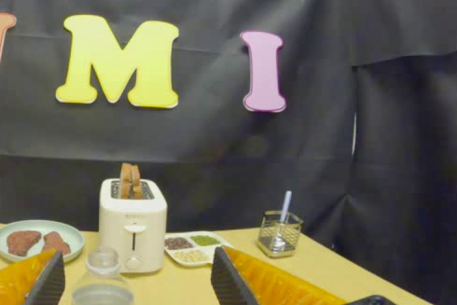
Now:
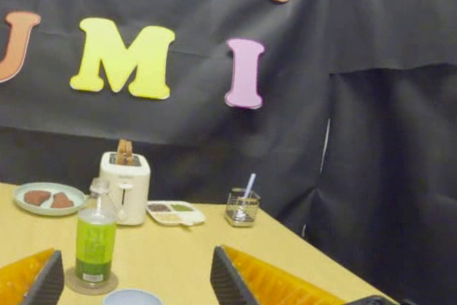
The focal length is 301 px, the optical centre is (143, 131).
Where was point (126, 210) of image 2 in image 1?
[138, 256]
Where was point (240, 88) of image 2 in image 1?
[259, 88]
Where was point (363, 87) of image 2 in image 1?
[389, 79]
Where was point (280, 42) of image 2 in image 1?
[297, 34]
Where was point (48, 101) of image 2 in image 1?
[31, 118]
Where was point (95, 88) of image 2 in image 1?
[87, 98]
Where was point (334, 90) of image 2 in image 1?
[358, 84]
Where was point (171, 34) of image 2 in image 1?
[174, 30]
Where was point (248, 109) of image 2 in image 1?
[270, 113]
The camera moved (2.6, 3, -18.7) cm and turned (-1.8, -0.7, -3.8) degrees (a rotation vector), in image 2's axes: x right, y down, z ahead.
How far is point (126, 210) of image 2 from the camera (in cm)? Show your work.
Same point in image 1: (138, 256)
Lens distortion: too large to triangulate
Depth by eye: about 72.0 cm
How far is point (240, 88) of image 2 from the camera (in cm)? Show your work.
Same point in image 1: (259, 88)
Lens distortion: too large to triangulate
Depth by eye: about 106.4 cm
